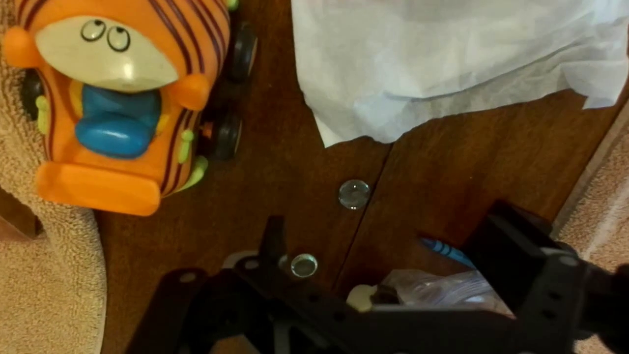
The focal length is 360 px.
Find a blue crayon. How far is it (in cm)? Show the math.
Pixel: (435, 245)
Opposite edges: (419, 238), (471, 261)
Size in the image = sqrt((471 - 419)^2 + (261 - 238)^2) = 57 px
Actual size: about 4.3 cm
Depth = focal length * actual size / size in the image = 360 * 4.3 / 57 = 27.2 cm
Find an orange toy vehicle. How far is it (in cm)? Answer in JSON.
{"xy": [125, 57], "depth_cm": 12.9}
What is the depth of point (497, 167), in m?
0.242
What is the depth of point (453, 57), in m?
0.193
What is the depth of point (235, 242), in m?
0.244
